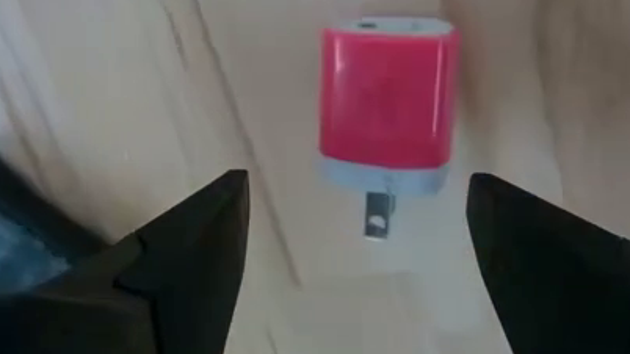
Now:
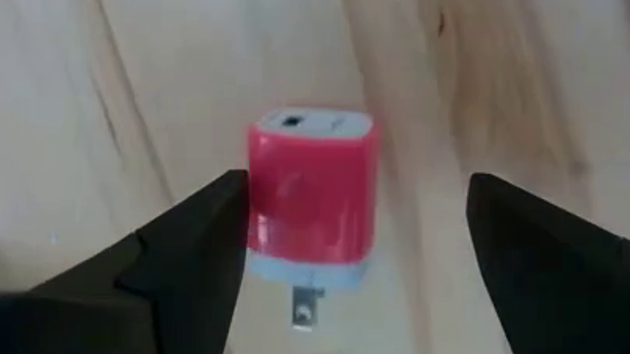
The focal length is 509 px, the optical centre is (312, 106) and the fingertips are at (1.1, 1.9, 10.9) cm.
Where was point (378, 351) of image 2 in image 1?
[451, 267]
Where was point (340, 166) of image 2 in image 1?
[418, 66]
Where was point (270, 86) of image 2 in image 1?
out of view
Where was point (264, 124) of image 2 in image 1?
[339, 26]
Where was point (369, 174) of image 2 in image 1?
[448, 75]
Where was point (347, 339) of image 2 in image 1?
[420, 255]
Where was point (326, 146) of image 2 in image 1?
[406, 42]
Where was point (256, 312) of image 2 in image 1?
[326, 220]
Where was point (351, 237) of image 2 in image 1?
[429, 142]
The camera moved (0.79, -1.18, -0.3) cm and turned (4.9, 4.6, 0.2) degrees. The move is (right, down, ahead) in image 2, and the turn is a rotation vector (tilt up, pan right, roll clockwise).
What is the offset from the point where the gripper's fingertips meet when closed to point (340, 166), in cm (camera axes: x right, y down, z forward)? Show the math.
Same point in image 1: (418, 66)
Lens distortion: small
With the camera's turn undone = (418, 66) rotated by (-4.9, -4.6, -0.2) degrees = (376, 110)
Disparity in y = 110 - 166 = -56 px
Pixels from centre = 110 - 106 = 4 px
Depth = (focal length * move down - pixels from centre * move ahead) / disparity = (509 * (-1.18) - 4 * (-0.3)) / (-56) = (-600.62 - (-1.2)) / (-56) = -599.42 / (-56) = 10.7 cm
Right of the camera = (x - centre x) * depth / focal length = (340 - 312) * 10.7 / 509 = 0.6 cm
Down from the camera = (y - centre y) * depth / focal length = (166 - 106) * 10.7 / 509 = 1.3 cm
From the fingertips = (right, down, depth) - fingertips = (0.6, 1.3, 10.7) - (1.1, 1.9, 10.9) = (-0.5, -0.6, -0.2) cm
Is that point where the fingertips would close? yes
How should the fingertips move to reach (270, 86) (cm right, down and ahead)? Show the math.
Same point in image 1: out of view, so can't triangulate
Estimated depth: about 13.5 cm
Right of the camera = (x - centre x) * depth / focal length = (270 - 312) * 13.5 / 509 = -1.1 cm
Down from the camera = (y - centre y) * depth / focal length = (86 - 106) * 13.5 / 509 = -0.5 cm
From the fingertips = (right, down, depth) - fingertips = (-1.1, -0.5, 13.5) - (1.1, 1.9, 10.9) = (-2.2, -2.4, 2.6) cm
Is that point where the fingertips would close? no
